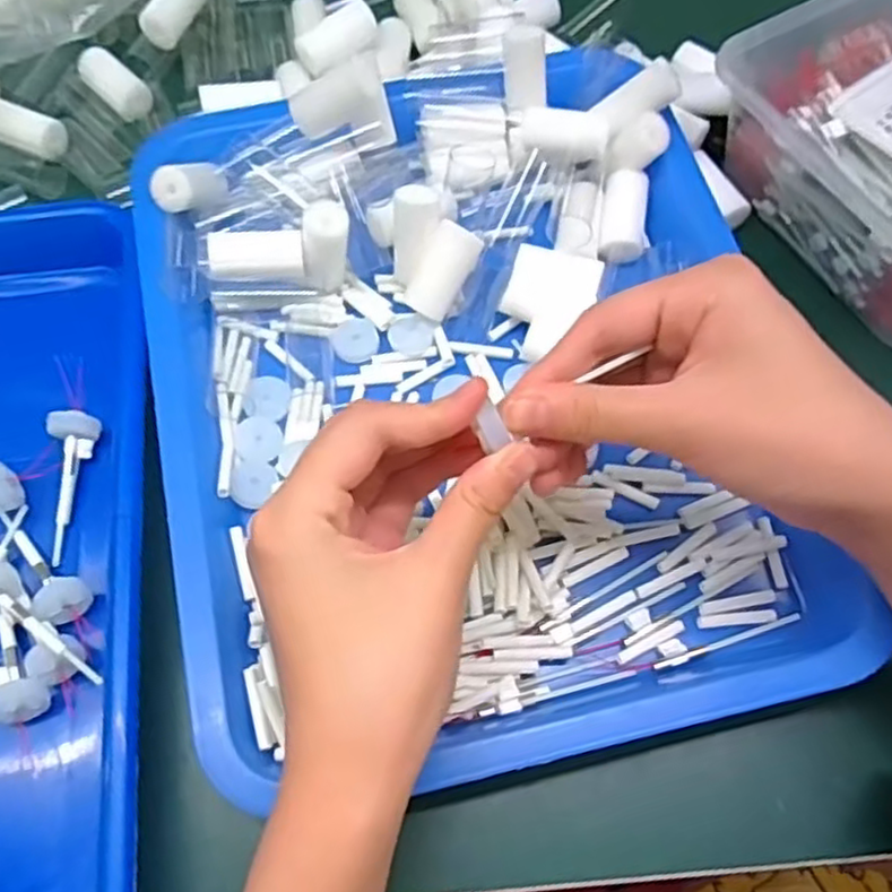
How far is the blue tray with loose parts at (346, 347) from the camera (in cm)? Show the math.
Opposite edges: (192, 741), (891, 617)
Actual size ≈ 30.2 cm
Apparent size = √((891 - 192)² + (741 - 617)²) = 710 px
Focal length ≈ 780 px
Depth = focal length · actual size / apparent size = 780 · 30.2 / 710 = 33.2 cm
